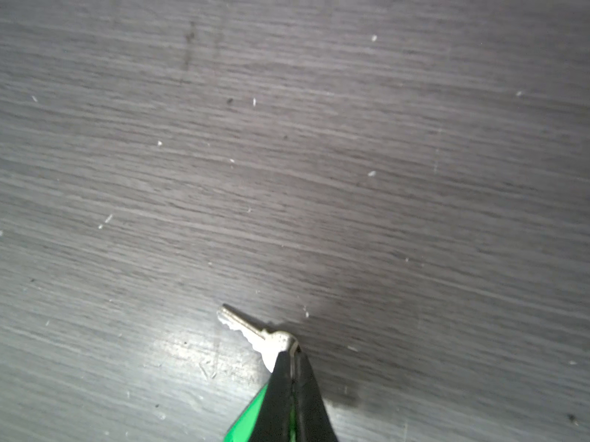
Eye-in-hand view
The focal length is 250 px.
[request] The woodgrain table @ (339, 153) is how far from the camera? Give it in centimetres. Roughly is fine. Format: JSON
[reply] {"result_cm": 10}
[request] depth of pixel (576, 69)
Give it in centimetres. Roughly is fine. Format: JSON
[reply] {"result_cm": 8}
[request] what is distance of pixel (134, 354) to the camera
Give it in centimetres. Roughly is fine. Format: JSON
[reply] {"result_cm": 11}
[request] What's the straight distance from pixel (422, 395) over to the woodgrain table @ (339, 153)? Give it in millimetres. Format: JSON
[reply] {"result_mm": 94}
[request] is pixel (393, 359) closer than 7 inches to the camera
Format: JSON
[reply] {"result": true}
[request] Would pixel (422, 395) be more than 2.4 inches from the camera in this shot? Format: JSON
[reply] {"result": true}
